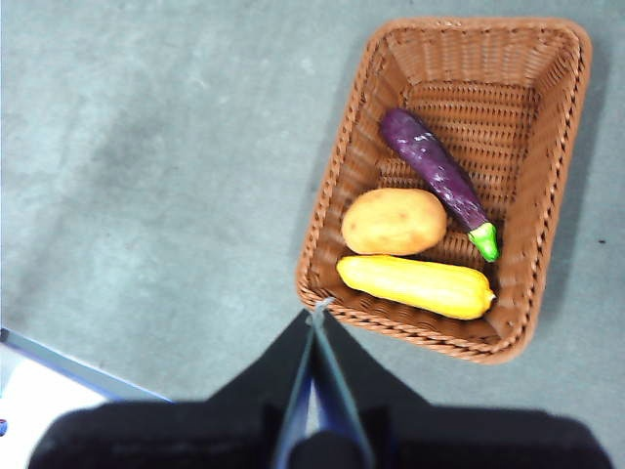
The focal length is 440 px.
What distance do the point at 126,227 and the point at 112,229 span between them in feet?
0.070

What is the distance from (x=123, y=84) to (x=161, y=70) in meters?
0.065

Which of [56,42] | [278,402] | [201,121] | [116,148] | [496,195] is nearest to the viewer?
[278,402]

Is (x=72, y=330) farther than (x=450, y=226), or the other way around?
(x=72, y=330)

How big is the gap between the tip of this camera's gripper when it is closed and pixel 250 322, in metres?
0.348

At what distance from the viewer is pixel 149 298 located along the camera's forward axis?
1.698 feet

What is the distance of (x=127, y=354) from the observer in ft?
1.666

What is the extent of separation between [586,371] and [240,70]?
0.495 m

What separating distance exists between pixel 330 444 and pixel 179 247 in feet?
1.583

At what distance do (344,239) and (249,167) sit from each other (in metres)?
0.165

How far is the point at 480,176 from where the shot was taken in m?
0.416

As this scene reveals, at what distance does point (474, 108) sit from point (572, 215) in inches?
5.37

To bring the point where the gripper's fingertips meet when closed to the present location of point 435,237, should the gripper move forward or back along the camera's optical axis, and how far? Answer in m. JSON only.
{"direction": "forward", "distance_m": 0.240}

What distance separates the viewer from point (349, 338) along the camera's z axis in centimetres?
10.9

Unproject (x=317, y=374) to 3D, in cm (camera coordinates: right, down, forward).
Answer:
(-0.1, 3.7, 11.6)

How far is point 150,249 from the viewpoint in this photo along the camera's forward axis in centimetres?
53.6

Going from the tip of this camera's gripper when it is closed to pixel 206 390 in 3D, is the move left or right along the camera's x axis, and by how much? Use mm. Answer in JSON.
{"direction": "left", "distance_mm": 119}

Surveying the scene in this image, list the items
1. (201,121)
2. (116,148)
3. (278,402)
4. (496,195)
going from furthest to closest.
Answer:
(116,148), (201,121), (496,195), (278,402)

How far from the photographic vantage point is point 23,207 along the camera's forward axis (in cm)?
63.2

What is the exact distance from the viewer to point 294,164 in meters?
0.500

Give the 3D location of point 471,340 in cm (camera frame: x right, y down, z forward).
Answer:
(11.4, 8.2, 33.5)

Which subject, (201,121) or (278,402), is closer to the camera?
(278,402)

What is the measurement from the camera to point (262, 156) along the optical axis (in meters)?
0.518

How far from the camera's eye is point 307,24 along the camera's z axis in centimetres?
54.8

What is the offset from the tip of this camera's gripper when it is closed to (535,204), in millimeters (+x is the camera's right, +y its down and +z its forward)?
(173, -49, 221)

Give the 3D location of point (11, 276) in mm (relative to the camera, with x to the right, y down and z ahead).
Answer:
(-423, 59, 604)

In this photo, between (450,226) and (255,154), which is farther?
(255,154)
